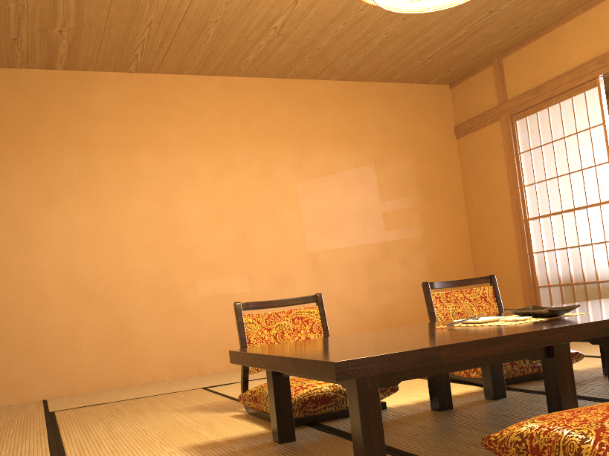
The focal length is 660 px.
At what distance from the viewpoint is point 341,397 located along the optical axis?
109 inches

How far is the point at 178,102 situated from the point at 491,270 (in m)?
3.23

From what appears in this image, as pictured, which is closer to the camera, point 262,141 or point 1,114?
point 1,114

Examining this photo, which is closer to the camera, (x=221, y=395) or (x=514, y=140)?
(x=221, y=395)

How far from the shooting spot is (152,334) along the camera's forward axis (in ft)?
17.0

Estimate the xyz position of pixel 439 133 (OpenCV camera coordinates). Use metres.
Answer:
(1.34, -0.94, 6.50)

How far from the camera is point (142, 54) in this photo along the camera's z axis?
5.08 meters

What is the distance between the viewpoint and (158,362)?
5186 millimetres

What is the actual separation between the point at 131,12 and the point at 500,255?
12.3 ft

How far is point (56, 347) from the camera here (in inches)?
194

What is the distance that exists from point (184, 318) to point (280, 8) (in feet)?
8.15

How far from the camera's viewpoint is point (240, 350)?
2482 mm

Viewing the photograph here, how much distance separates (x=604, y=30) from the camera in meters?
4.83

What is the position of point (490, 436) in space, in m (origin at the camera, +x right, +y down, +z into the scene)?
(0.49, 0.55, 1.72)

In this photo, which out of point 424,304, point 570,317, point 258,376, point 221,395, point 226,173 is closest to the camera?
point 570,317

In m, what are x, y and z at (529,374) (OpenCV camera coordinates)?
(1.11, 0.73, 3.21)

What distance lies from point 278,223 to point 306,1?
196 cm

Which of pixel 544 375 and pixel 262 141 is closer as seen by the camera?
pixel 544 375

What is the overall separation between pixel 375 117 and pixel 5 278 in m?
3.47

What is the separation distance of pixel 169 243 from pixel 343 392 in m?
2.90

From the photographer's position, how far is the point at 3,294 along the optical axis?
15.9 feet

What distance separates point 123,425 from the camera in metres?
3.26

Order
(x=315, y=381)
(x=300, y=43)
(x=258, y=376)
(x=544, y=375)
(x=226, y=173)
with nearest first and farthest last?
(x=544, y=375), (x=315, y=381), (x=258, y=376), (x=300, y=43), (x=226, y=173)
